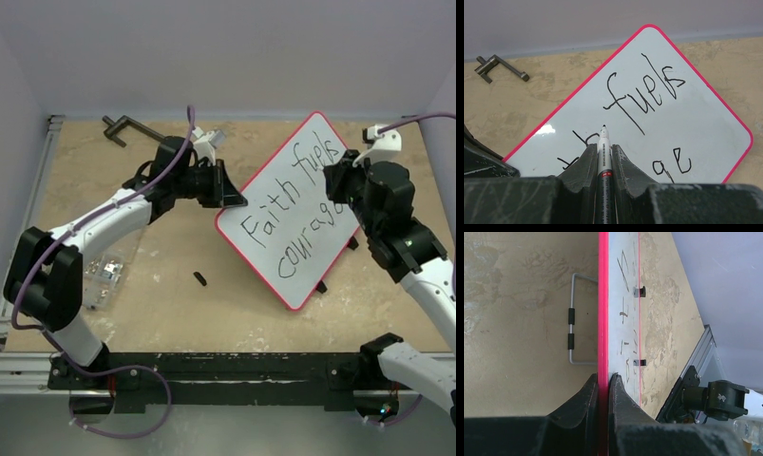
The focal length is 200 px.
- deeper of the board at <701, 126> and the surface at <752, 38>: The surface at <752, 38>
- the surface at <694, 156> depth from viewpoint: 348 mm
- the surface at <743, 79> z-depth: 481 mm
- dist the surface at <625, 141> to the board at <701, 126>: 141 mm
